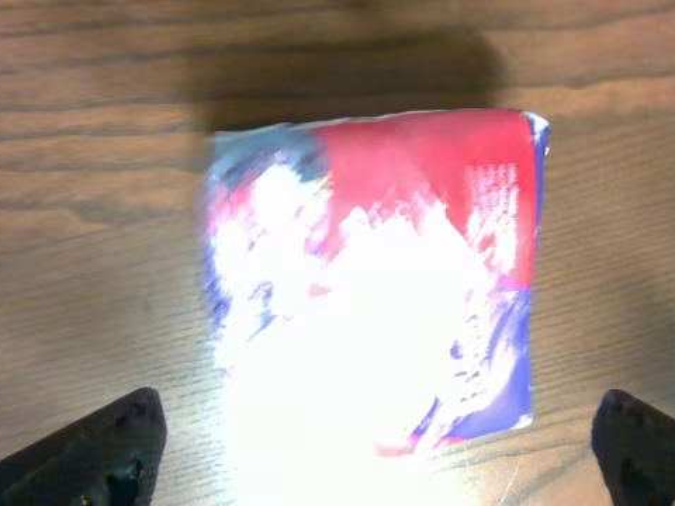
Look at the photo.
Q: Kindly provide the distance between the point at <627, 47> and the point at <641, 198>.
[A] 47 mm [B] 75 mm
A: B
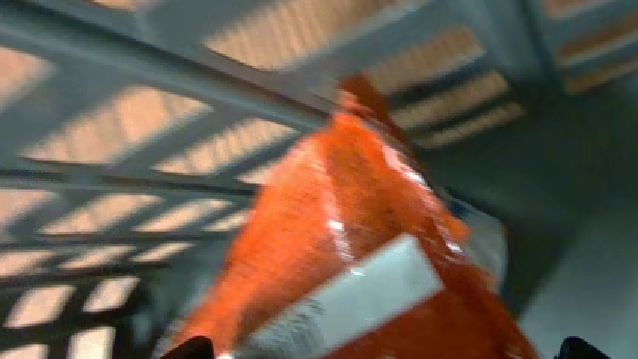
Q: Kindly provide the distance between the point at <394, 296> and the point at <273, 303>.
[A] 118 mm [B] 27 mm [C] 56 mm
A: B
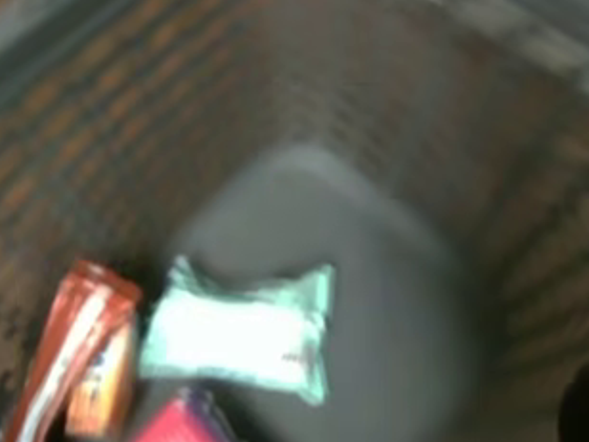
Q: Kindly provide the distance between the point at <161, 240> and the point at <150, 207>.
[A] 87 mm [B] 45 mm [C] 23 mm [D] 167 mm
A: B
